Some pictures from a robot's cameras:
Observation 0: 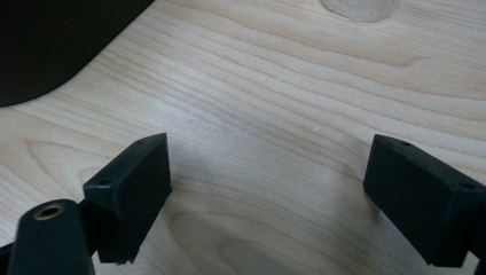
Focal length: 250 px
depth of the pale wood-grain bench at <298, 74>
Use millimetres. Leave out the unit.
127
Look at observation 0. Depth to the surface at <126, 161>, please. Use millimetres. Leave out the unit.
67
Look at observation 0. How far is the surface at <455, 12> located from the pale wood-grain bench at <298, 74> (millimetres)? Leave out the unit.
112
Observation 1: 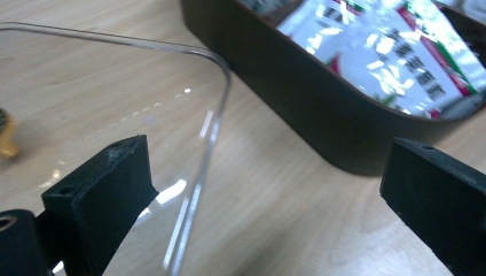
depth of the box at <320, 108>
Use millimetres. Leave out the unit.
142
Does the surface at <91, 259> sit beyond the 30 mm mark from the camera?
yes
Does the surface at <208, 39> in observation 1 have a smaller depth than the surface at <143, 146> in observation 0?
no
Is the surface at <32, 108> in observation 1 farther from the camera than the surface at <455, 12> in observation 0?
yes
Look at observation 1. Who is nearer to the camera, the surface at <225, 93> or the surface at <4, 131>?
surface at <4, 131>
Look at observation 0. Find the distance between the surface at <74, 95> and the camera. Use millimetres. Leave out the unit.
122
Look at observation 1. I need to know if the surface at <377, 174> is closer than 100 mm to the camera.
no
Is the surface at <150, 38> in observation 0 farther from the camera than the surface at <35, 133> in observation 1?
no
